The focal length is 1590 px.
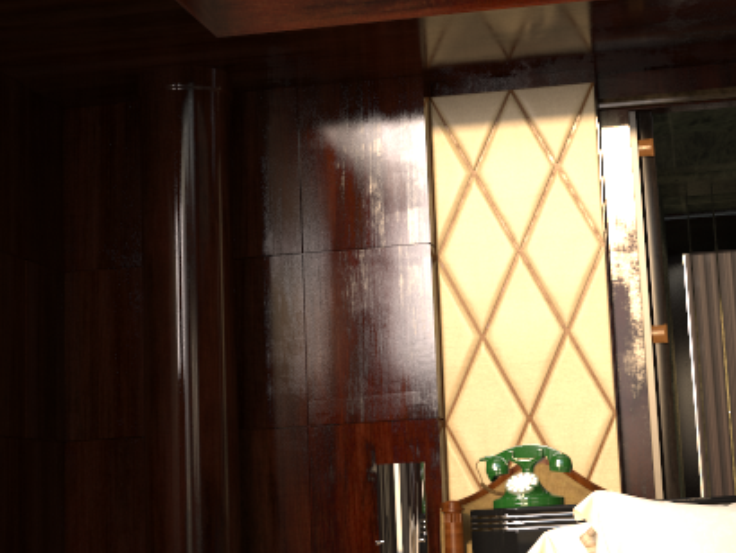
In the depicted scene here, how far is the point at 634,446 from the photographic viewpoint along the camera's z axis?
5536 millimetres

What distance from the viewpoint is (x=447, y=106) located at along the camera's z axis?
5.71 meters

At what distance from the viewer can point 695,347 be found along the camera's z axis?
7286 mm

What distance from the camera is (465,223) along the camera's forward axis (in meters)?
5.64

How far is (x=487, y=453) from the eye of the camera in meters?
5.51

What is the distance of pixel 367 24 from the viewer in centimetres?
506

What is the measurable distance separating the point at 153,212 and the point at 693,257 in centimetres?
295

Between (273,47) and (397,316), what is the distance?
3.37 ft

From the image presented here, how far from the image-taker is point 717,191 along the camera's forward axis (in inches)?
290

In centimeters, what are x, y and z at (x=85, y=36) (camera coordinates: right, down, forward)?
(-89, -76, 510)

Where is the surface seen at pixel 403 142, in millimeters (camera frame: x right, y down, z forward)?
(126, -475, 5643)

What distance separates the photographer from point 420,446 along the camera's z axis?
548 cm

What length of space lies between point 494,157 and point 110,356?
1.54 metres

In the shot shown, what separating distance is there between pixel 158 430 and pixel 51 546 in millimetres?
653

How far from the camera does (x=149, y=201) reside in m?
5.44

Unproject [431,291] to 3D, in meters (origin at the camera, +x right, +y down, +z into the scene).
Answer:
(0.22, 0.05, 5.54)

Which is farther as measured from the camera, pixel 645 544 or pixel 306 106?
pixel 306 106

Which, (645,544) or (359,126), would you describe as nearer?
(645,544)

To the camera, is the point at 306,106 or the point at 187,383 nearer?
the point at 187,383

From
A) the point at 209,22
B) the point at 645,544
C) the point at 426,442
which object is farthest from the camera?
the point at 426,442

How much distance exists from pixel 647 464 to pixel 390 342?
99cm

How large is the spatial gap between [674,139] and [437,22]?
2.37 metres

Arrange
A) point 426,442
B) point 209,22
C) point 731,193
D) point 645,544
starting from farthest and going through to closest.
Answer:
point 731,193 > point 426,442 > point 209,22 > point 645,544
